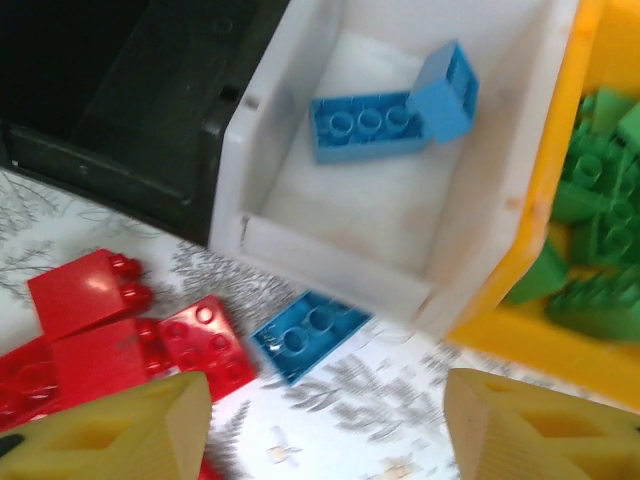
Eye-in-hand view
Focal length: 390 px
What width must the gripper clear to close on the blue lego (mm)? Tell me briefly.

I'd estimate 30 mm.

Which of these two is further from the camera: the orange-yellow container at pixel (553, 150), the black container at pixel (150, 110)? Tell me briefly.

It's the black container.

Before I go further, how long is the blue lego (mm)? Tell me briefly.

About 45 mm.

How far is it from the blue lego at pixel (310, 335) over to the white container at pixel (330, 262) (mm)? Tell me briefly.

Looks like 41 mm.

Estimate how far from the lens the white container at pixel (330, 262) is. In mm, please. Tell me briefly.

About 178 mm from the camera.

